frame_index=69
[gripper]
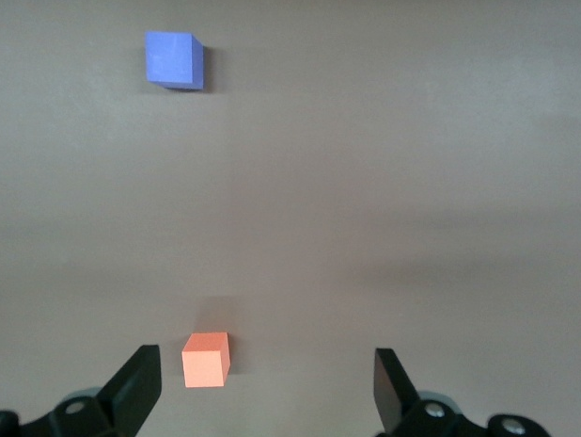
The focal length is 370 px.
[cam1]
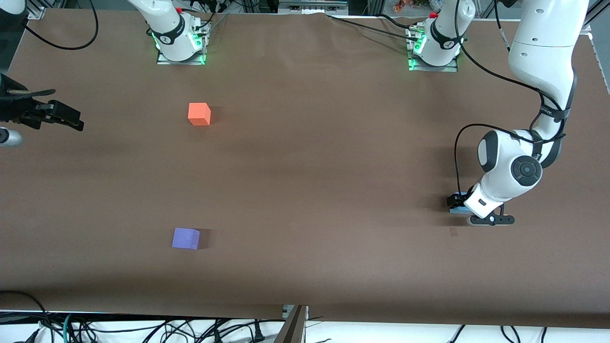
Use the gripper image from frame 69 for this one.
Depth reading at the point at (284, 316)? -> 23.9 inches.
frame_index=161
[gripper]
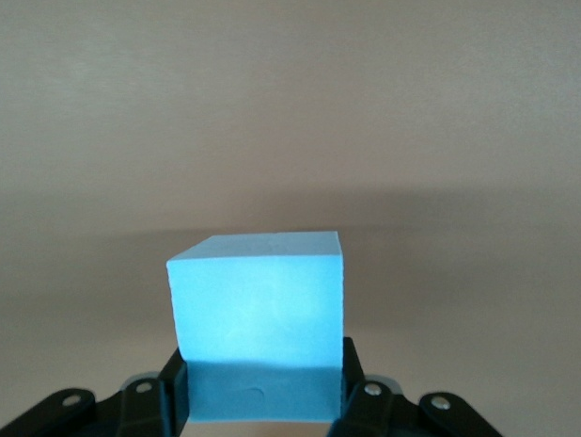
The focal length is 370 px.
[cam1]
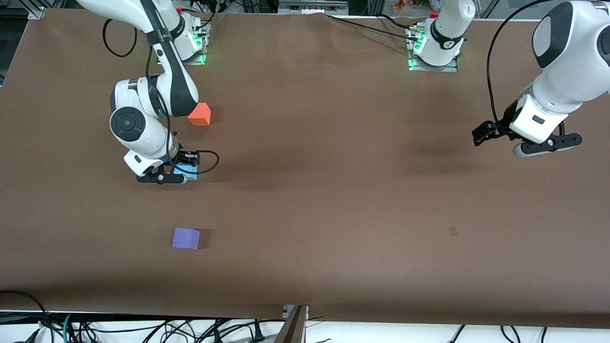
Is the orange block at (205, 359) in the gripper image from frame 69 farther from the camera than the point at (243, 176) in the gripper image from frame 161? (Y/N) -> Y.
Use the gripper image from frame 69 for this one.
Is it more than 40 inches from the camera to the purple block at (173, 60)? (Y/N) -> N.
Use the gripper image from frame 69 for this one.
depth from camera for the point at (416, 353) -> 24.5 inches.
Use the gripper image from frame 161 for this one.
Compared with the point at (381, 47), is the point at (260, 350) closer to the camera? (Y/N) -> Y.
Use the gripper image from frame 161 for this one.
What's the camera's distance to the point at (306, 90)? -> 9.3 inches.
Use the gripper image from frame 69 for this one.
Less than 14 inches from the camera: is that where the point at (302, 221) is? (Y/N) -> N.
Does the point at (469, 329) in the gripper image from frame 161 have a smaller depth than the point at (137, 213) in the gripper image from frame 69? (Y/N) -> Y.
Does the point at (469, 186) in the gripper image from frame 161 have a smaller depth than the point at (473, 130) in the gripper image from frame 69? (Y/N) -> Y.
